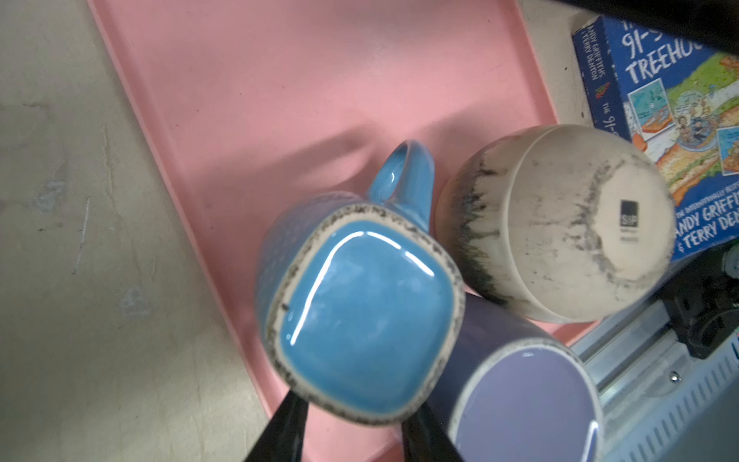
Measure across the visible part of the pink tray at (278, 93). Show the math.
True size ≈ 27.1 cm
Edges: (176, 208), (533, 55)
Apparent size = sqrt((533 - 176)^2 + (208 - 55)^2) = 388 px
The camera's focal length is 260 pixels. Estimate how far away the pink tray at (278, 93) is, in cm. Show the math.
Distance = focal length * true size / apparent size = 260 * 27.1 / 388 = 18.2 cm
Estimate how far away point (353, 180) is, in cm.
17.5
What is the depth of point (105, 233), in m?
0.146
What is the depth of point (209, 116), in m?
0.157
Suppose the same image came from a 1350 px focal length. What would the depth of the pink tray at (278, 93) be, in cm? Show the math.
Distance = focal length * true size / apparent size = 1350 * 27.1 / 388 = 94.3 cm
